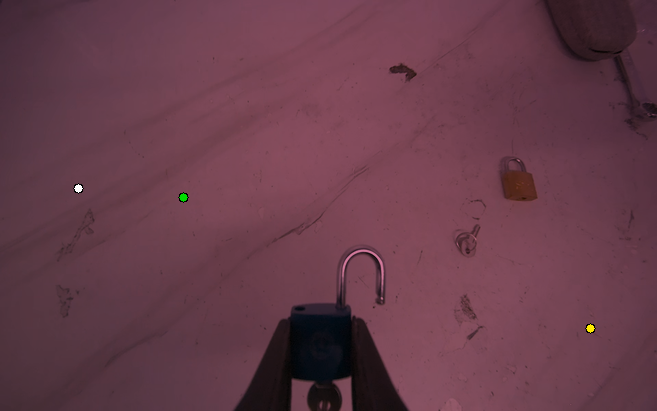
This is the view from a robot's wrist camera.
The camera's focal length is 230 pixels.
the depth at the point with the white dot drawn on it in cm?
23.1
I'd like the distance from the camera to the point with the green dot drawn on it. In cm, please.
22.7
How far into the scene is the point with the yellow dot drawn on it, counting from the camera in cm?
18.7
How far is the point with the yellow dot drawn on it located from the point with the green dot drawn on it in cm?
37.0
